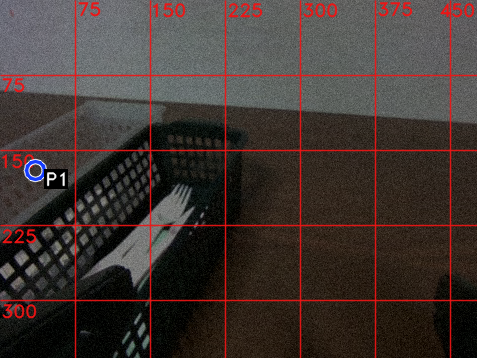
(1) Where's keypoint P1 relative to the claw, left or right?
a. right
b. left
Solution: b
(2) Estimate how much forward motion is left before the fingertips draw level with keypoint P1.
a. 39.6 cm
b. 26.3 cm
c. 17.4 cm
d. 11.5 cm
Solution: b
